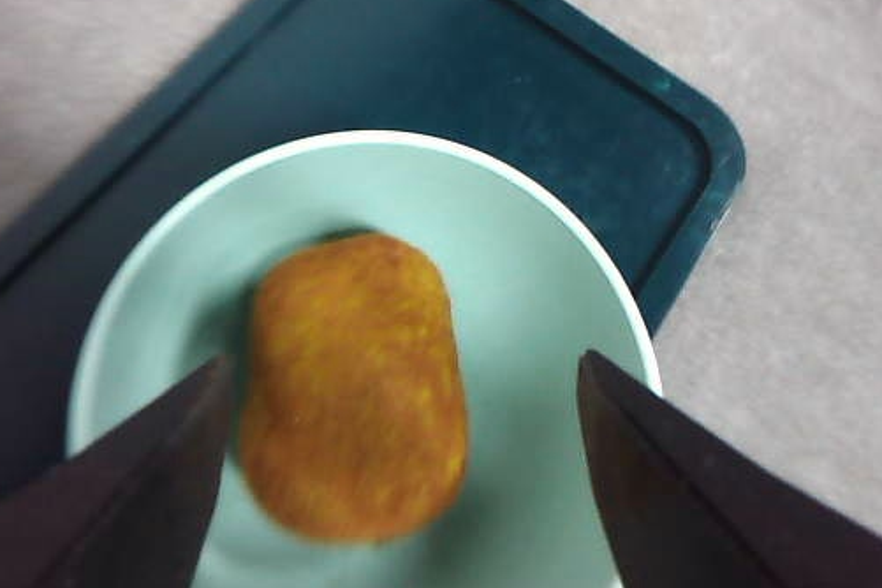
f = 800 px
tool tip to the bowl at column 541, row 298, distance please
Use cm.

8.4 cm

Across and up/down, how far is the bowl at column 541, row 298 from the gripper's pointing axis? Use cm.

3.3 cm right, 2.6 cm down

